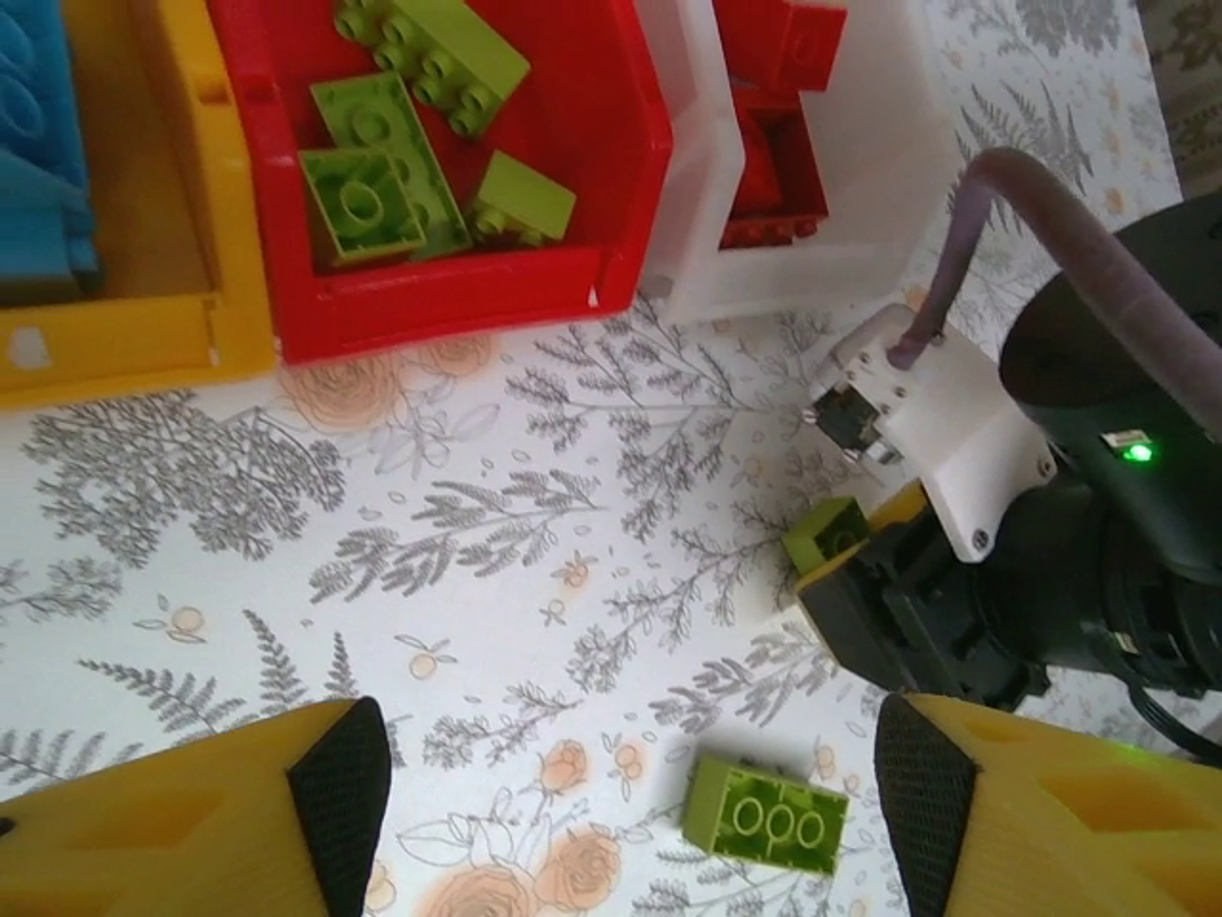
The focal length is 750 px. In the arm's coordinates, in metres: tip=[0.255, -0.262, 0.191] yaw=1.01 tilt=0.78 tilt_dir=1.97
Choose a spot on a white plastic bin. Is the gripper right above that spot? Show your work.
White plastic bin: pixel (764, 287)
Going straight down, the gripper lands at: (372, 642)
Error right in the picture: about 0.135 m
Error up in the picture: about 0.132 m
Picture right, in the arm's axes = (cos(yaw), sin(yaw)) = (cos(1.01), sin(1.01)) = (0.532, 0.847)
Picture up, in the arm's axes = (-sin(yaw), cos(yaw)) = (-0.847, 0.532)
Move = error right * picture right + error up * picture up = 0.135 * (0.532, 0.847) + 0.132 * (-0.847, 0.532) = (-0.040, 0.185) m
New position = tip + move = (0.255, -0.262) + (-0.040, 0.185) = (0.215, -0.077) m
Distance to move = sqrt((-0.040)^2 + 0.185^2) = 0.189 m
Lined up (within 0.02 m)? 0.189 >= 0.02, so no
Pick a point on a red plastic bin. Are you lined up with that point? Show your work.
Red plastic bin: pixel (449, 316)
Going straight down, the gripper lands at: (372, 642)
Error right in the picture: about 0.013 m
Error up in the picture: about 0.103 m
Picture right, in the arm's axes = (cos(yaw), sin(yaw)) = (cos(1.01), sin(1.01)) = (0.532, 0.847)
Picture up, in the arm's axes = (-sin(yaw), cos(yaw)) = (-0.847, 0.532)
Move = error right * picture right + error up * picture up = 0.013 * (0.532, 0.847) + 0.103 * (-0.847, 0.532) = (-0.080, 0.066) m
New position = tip + move = (0.255, -0.262) + (-0.080, 0.066) = (0.175, -0.196) m
Distance to move = sqrt((-0.080)^2 + 0.066^2) = 0.104 m
Lined up (within 0.02 m)? 0.104 >= 0.02, so no
